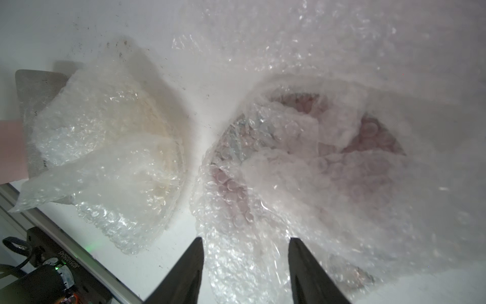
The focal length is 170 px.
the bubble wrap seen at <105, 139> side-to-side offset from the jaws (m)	left 0.132
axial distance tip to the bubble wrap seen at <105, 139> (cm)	8.6
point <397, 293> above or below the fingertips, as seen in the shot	below
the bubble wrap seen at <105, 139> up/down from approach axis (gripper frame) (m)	up 0.025
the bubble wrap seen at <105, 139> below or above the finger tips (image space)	above
